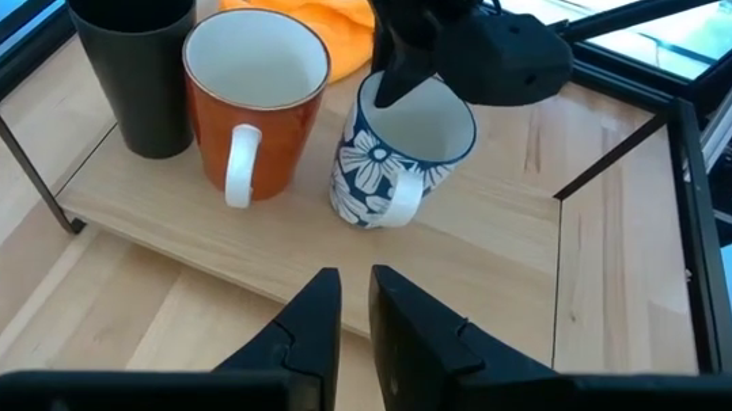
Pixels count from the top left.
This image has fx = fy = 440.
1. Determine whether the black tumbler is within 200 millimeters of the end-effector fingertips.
No
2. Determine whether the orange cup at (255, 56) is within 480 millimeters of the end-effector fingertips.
Yes
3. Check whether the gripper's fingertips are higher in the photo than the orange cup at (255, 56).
No
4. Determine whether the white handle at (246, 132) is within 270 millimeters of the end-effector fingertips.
Yes
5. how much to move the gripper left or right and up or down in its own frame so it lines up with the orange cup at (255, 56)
Left 49 millimeters, then up 56 millimeters
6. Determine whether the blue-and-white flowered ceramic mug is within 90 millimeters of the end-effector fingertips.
No
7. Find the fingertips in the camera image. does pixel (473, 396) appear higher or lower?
Lower
